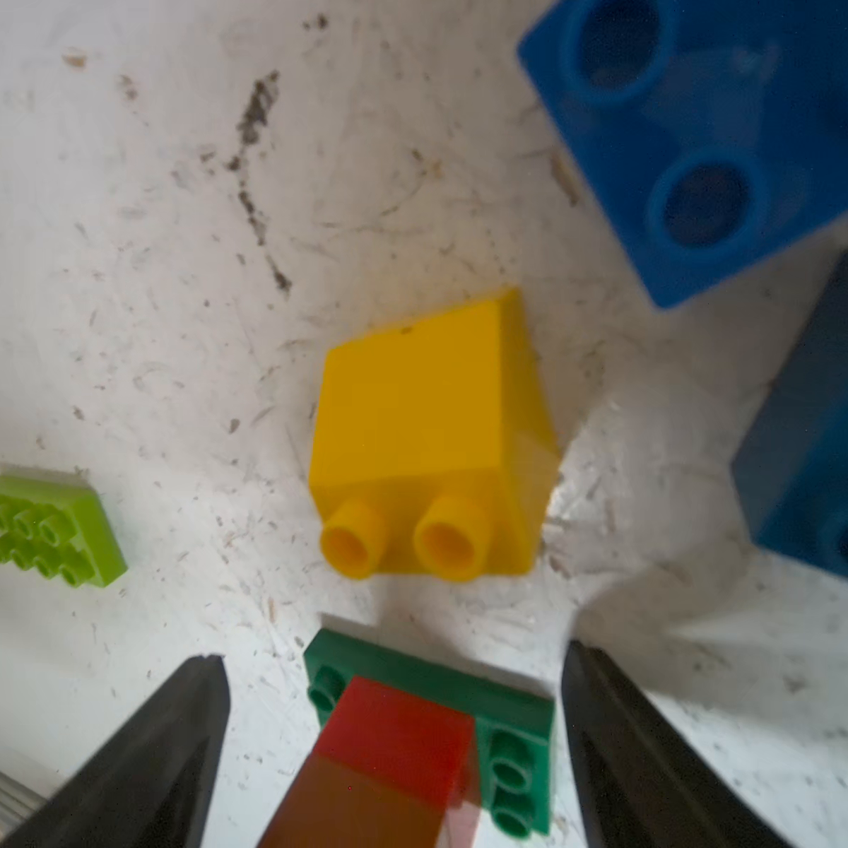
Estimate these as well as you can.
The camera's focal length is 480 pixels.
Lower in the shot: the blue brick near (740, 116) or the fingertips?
the fingertips

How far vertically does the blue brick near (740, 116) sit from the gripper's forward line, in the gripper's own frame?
up 3.6 inches

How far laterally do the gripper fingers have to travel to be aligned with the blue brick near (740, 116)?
right 1.3 inches

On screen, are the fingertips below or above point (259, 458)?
below

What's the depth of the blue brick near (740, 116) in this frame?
1.8 inches

